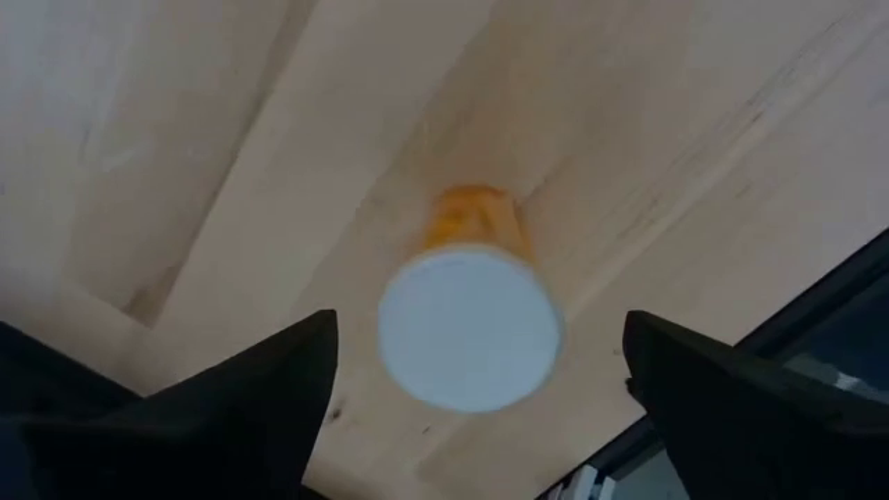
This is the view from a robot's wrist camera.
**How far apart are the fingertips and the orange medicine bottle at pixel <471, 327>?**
0.7 centimeters

